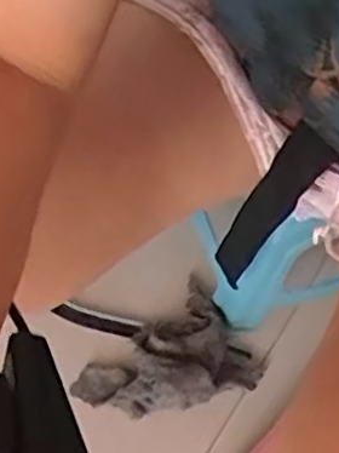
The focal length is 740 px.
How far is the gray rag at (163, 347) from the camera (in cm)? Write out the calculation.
Opposite edges: (72, 396), (204, 282)
True span: about 18.2 cm
Span in pixels = sqrt((204 - 72)^2 + (396 - 282)^2) = 174 px
Distance = focal length * true span / span in pixels = 740 * 18.2 / 174 = 77.4 cm
